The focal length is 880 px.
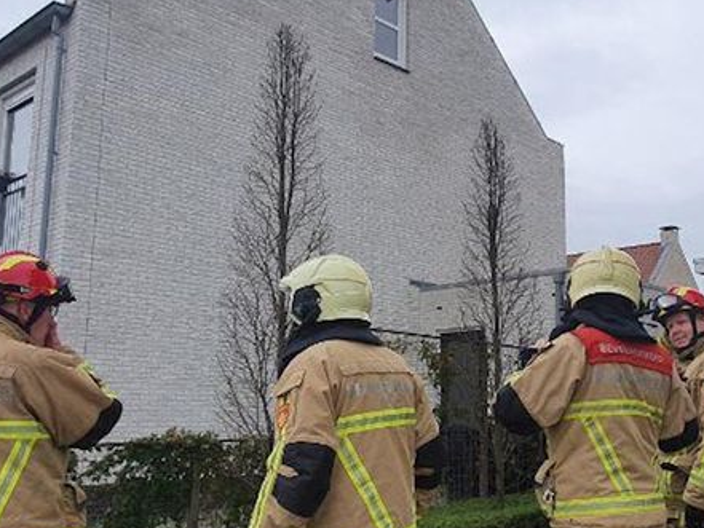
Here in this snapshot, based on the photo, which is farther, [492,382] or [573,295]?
[492,382]

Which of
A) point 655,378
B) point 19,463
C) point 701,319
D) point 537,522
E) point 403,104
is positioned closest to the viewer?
point 19,463

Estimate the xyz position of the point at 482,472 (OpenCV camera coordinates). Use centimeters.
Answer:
(166, 270, 1136)

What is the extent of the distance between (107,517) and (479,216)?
9021mm

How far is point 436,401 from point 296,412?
375 inches

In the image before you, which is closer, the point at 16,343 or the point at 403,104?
the point at 16,343

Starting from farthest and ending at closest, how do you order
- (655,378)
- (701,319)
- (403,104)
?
(403,104)
(701,319)
(655,378)

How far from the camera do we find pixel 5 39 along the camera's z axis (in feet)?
39.2

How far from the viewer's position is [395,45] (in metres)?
15.8

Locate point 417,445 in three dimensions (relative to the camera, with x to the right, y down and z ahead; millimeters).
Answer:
(267, 766, 3686)

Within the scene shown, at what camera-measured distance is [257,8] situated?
13.3m

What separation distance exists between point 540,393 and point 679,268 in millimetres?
31248

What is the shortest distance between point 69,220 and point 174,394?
269cm

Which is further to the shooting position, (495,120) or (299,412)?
(495,120)

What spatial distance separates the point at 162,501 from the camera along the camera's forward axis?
315 inches

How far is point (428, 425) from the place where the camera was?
3.73m

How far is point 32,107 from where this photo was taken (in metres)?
12.5

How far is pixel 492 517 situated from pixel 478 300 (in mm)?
5075

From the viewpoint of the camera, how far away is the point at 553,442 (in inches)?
155

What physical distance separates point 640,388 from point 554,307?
9654mm

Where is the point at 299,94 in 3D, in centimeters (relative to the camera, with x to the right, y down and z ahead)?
(-78, -240, 1252)

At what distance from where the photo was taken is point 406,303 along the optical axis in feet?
47.9

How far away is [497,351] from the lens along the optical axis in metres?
11.5
